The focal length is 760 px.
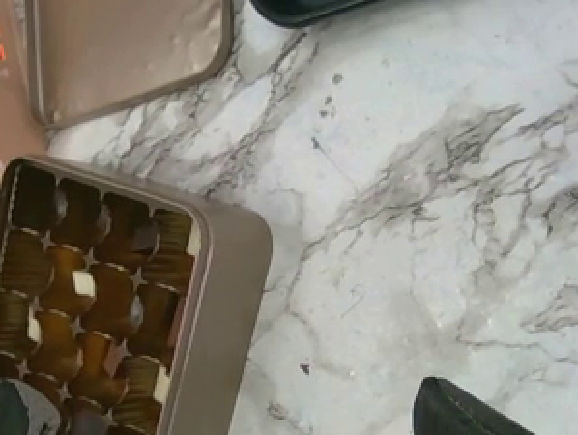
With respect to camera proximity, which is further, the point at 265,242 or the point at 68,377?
the point at 68,377

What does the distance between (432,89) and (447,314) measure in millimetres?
111

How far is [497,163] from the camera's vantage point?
1.193 feet

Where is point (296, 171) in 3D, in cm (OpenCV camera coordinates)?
(0.4, -2.5, 42.8)

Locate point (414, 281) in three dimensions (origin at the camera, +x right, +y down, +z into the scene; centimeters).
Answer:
(6.2, 3.2, 38.2)

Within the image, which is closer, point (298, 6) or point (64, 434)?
point (298, 6)

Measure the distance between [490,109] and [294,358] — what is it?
165 mm

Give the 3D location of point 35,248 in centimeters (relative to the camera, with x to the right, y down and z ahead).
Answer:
(-16.6, 2.0, 48.9)

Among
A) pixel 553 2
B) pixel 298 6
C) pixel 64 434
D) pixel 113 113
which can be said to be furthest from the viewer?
pixel 113 113

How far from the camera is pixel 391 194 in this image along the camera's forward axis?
0.393 meters

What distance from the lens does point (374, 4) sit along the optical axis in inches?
16.14

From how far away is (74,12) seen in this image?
0.547 meters

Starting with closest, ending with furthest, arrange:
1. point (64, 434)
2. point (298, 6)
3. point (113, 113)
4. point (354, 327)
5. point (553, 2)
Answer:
point (553, 2) < point (354, 327) < point (298, 6) < point (64, 434) < point (113, 113)

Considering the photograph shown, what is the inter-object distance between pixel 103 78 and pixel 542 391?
13.71 inches

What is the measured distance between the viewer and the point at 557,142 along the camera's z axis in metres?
0.349

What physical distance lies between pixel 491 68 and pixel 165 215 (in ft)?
0.612

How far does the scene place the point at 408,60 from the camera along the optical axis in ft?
1.295

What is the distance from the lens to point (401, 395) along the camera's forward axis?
1.245 ft

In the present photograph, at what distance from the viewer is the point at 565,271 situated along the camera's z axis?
0.341 m

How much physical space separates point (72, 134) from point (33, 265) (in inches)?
4.14

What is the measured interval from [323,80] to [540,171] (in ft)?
0.426

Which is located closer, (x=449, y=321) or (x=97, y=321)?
(x=449, y=321)

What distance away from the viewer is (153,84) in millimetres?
494
